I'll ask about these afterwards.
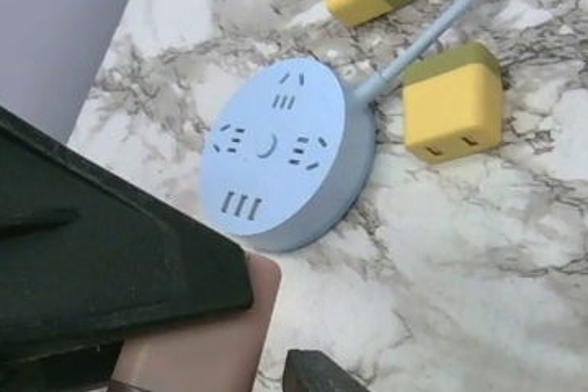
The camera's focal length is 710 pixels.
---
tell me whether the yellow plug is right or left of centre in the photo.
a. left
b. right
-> b
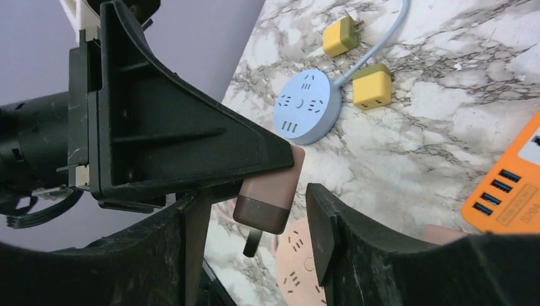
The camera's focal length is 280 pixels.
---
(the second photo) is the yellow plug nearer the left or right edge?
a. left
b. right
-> b
